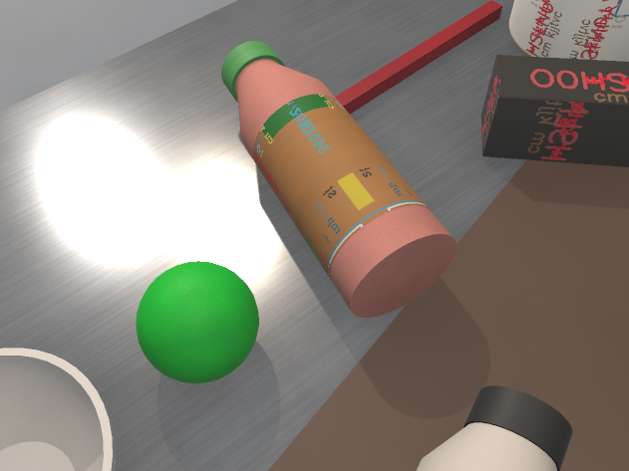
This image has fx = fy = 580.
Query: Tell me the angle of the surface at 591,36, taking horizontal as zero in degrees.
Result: 90°
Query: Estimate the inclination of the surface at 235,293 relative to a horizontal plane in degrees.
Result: 48°
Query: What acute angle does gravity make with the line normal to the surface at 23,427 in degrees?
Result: 44°
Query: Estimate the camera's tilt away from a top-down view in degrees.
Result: 35°
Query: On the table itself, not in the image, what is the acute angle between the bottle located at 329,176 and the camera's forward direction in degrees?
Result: 25°
